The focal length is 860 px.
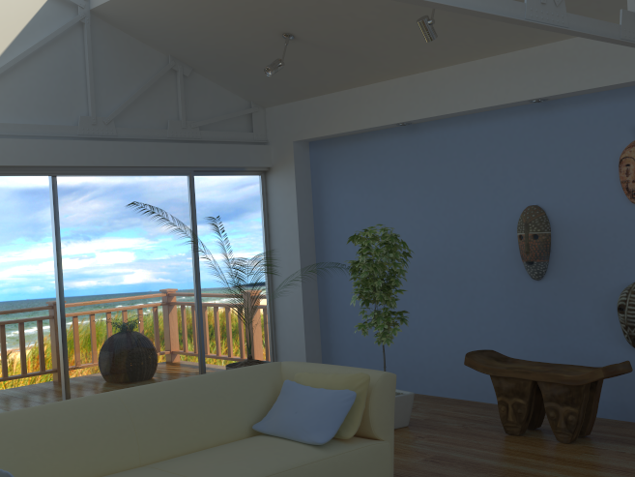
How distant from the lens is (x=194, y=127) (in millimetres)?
7392

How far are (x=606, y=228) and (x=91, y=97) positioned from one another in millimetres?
3944

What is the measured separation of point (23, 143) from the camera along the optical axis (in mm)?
6225

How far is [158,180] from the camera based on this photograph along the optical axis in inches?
281

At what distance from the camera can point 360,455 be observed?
4.18 metres

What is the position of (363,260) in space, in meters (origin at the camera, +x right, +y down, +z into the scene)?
(0.31, 0.15, 5.79)

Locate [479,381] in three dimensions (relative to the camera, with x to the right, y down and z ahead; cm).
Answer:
(124, 110, 668)

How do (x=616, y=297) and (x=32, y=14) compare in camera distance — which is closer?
(x=616, y=297)

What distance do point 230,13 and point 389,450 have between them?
353 centimetres

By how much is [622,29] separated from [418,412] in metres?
3.17

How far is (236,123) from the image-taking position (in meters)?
7.80

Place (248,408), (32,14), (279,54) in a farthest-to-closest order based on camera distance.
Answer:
(279,54), (32,14), (248,408)

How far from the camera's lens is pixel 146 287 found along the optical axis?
702cm

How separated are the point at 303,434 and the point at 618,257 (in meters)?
2.78

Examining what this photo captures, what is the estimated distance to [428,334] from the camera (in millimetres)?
7010

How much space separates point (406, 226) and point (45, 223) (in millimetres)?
2885

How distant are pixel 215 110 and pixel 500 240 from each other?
9.15 feet

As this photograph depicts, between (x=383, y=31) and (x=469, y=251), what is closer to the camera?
(x=383, y=31)

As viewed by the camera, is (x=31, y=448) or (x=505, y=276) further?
(x=505, y=276)

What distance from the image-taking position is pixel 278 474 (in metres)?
3.82

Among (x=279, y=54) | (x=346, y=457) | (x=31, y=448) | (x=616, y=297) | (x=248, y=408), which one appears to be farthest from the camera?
(x=279, y=54)

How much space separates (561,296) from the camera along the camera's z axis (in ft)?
20.2

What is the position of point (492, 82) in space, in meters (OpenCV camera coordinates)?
(1.24, -1.11, 6.23)
